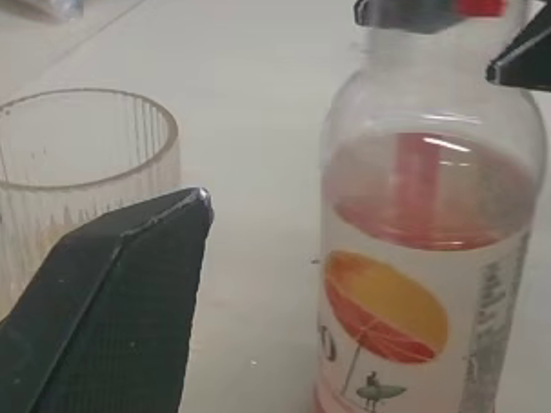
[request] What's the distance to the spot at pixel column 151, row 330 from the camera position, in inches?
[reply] The camera is 3.2 inches from the spot at pixel column 151, row 330.
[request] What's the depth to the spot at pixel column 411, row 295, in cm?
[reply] About 19.7 centimetres from the camera.
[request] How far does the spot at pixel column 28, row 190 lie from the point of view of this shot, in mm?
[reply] Roughly 226 millimetres.
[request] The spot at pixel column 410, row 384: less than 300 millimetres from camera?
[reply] yep
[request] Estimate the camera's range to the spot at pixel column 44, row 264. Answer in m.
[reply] Looks like 0.078 metres.
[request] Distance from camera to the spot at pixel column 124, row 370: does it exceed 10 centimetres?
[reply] nope
